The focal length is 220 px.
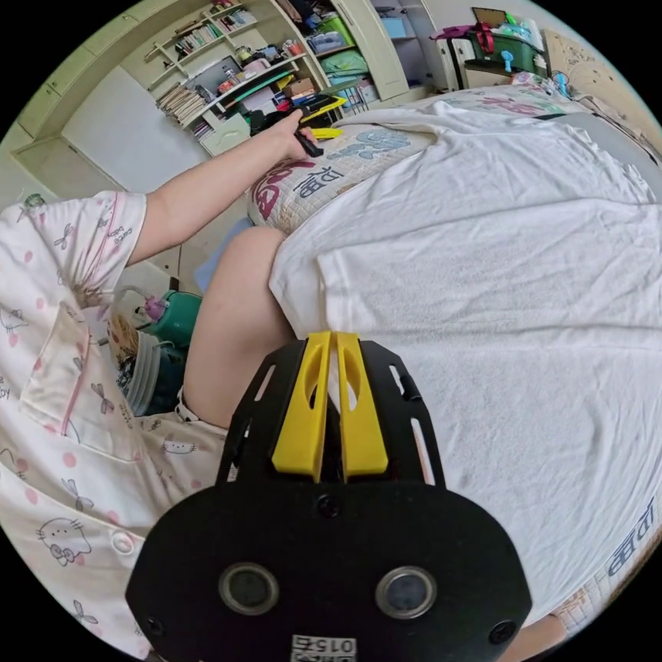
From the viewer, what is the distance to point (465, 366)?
13.7cm

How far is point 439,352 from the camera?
14.8 centimetres

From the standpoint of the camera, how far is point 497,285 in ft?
0.47

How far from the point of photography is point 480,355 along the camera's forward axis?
0.14 m

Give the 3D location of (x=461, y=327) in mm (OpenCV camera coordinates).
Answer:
(98, -3, 147)

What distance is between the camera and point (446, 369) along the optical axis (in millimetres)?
142

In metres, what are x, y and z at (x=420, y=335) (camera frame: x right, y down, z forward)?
(0.069, 0.003, 0.158)

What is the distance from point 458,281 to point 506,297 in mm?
43

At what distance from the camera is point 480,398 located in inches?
4.92

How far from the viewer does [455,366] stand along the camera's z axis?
14.0cm

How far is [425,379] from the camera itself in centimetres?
14.6

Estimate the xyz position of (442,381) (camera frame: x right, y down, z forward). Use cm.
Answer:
(7.9, 3.5, 14.0)

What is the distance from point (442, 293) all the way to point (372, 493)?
15.8 cm

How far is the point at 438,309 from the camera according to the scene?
0.522ft
